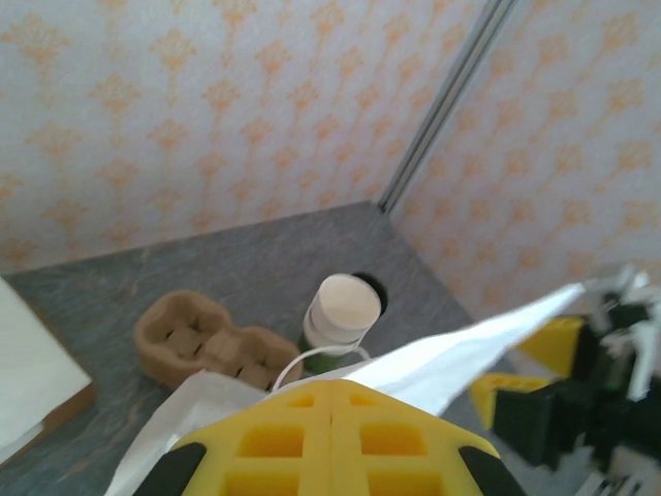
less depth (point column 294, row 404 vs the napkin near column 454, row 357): point column 294, row 404
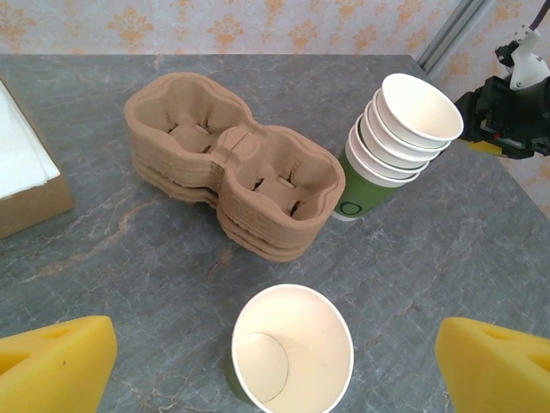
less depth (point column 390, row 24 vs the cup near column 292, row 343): cup near column 292, row 343
